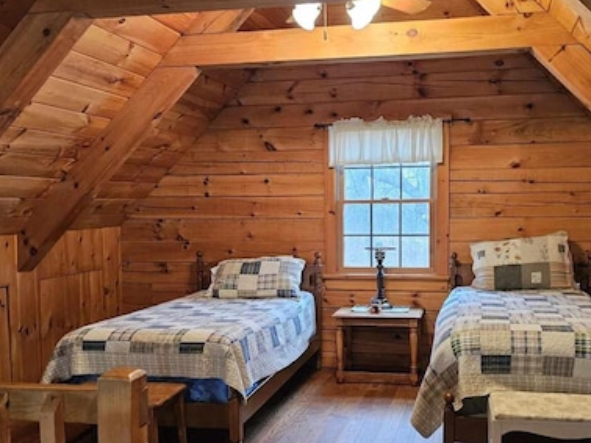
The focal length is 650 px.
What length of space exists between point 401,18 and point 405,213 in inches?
55.9

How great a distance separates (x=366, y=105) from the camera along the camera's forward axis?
16.0 ft

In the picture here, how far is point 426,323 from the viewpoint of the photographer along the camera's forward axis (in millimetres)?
4797

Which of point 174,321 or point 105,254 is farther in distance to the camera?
point 105,254

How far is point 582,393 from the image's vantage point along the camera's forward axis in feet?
8.95

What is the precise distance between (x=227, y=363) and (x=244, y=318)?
59cm

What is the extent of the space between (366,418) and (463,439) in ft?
3.40

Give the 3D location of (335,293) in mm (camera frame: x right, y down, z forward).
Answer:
(314, 563, 5009)

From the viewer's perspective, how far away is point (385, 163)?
484 cm

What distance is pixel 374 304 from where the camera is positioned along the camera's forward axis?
15.4 ft

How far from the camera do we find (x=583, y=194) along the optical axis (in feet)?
14.8

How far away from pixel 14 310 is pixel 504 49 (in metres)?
3.26

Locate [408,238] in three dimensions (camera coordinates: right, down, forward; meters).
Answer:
(0.87, 0.13, 4.93)

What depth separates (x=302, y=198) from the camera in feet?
16.6

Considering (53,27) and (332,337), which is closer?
(53,27)

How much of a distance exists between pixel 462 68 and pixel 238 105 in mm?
1719

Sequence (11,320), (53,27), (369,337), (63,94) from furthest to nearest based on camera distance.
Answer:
(369,337), (11,320), (63,94), (53,27)

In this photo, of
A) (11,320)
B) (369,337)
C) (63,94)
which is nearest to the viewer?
(63,94)

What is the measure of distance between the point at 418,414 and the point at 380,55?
2.05 metres

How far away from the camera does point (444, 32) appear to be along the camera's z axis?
143 inches

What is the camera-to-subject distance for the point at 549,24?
341 centimetres

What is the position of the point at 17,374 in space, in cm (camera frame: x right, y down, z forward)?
(-173, 96, 412)
